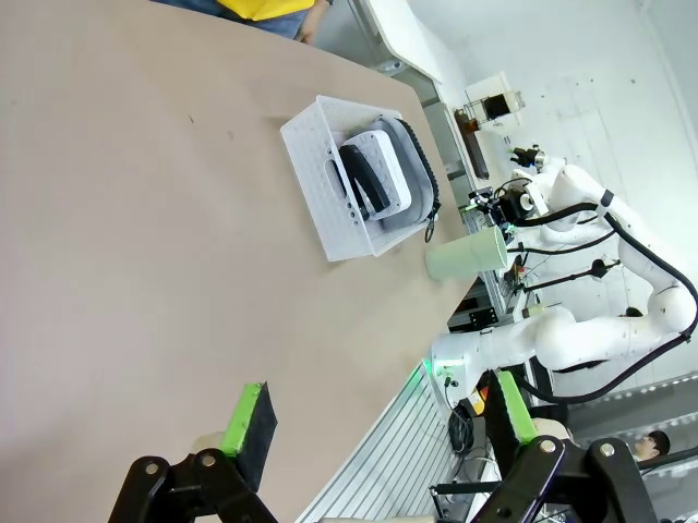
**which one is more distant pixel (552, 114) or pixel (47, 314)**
Of pixel (552, 114) and pixel (47, 314), the camera is farther from pixel (552, 114).

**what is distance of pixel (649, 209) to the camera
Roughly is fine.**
The camera sees pixel (649, 209) at a depth of 2417 millimeters.

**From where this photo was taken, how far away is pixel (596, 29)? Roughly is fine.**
Pixel (596, 29) lies at roughly 2293 millimeters from the camera.

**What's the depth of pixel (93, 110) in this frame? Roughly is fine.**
Pixel (93, 110) appears at a camera distance of 277 millimeters.

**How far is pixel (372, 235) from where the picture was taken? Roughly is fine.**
Pixel (372, 235) appears at a camera distance of 629 millimeters.

